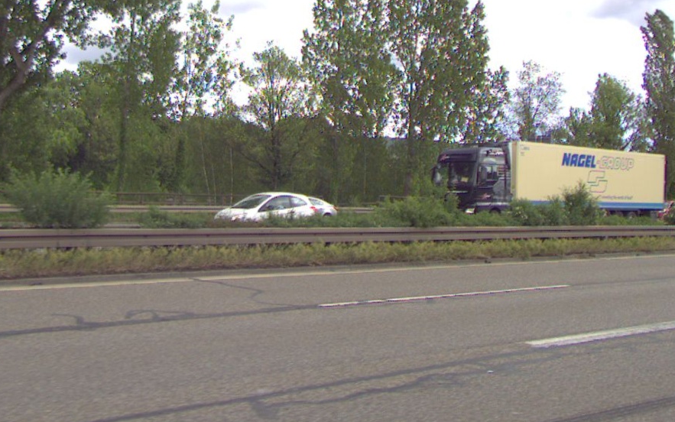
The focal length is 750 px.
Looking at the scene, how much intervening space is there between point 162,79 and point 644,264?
28.8m

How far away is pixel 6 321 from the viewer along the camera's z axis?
7.82 metres

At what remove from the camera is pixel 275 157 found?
48.8 metres

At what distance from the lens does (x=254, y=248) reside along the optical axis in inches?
587

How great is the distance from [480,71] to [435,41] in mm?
4132

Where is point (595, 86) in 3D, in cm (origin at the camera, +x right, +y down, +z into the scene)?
(2547, -1203, 7906)

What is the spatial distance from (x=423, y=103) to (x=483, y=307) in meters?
45.4

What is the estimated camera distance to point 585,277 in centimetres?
1466

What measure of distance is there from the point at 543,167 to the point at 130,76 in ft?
71.7

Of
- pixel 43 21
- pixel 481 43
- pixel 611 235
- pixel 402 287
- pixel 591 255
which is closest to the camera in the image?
pixel 402 287

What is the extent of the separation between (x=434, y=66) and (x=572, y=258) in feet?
120

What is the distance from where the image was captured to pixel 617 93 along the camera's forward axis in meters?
77.2

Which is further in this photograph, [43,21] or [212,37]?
[212,37]

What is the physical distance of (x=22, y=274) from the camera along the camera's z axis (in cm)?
1127

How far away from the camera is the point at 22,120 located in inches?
1418

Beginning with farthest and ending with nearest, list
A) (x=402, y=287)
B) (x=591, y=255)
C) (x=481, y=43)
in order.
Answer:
(x=481, y=43) → (x=591, y=255) → (x=402, y=287)

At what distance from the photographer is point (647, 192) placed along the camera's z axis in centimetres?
4378

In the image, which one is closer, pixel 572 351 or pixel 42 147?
pixel 572 351

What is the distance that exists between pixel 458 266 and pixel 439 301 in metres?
5.89

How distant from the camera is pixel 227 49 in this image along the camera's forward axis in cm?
4592

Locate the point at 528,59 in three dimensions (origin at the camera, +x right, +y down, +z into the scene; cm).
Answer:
(1681, -1312, 6978)

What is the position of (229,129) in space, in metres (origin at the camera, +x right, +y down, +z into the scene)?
(-6.80, -4.89, 46.65)
